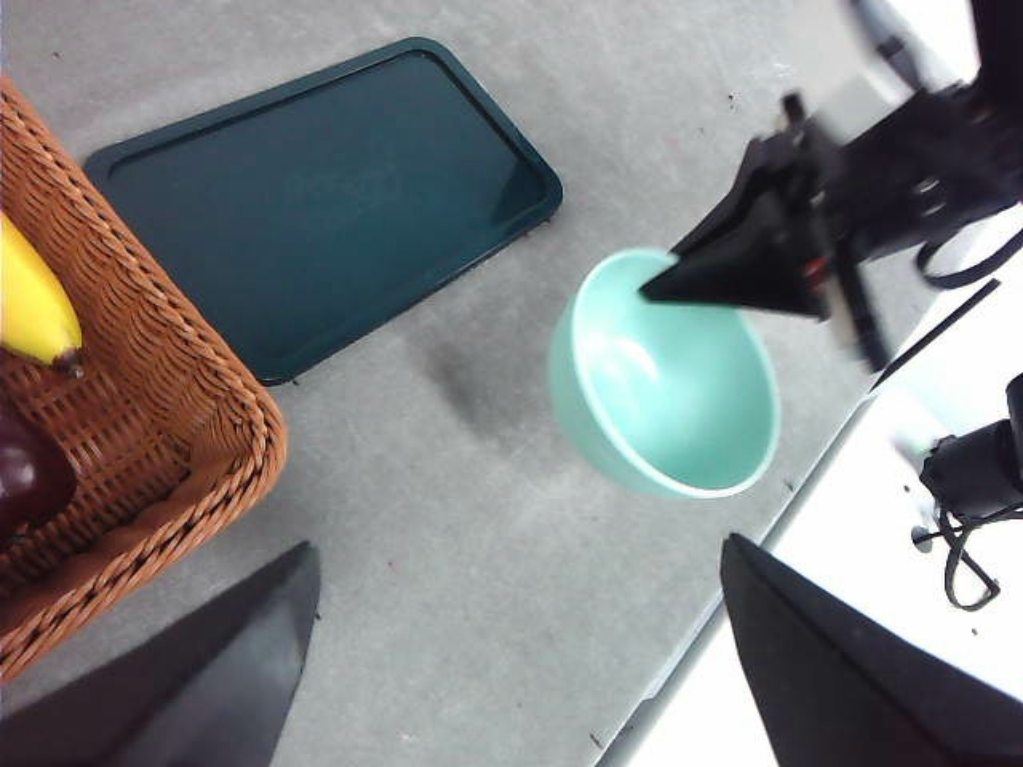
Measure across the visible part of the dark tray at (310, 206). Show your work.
Actual span ≈ 16.8 cm
Opposite edges: (269, 91), (405, 307)
Span in pixels = sqrt((405 - 269)^2 + (307 - 91)^2) = 255 px
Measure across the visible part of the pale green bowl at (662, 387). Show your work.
Actual span ≈ 12.3 cm
Opposite edges: (566, 307), (765, 468)
Span in pixels = sqrt((765 - 566)^2 + (468 - 307)^2) = 256 px
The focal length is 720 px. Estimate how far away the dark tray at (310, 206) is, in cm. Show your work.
Distance from the camera = focal length * actual span / span in pixels = 720 * 16.8 / 255 = 47.4 cm
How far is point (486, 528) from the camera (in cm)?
40.6
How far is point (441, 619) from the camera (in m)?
0.377
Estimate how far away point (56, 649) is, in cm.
31.2
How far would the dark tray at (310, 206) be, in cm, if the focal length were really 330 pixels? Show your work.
Distance from the camera = focal length * actual span / span in pixels = 330 * 16.8 / 255 = 21.7 cm
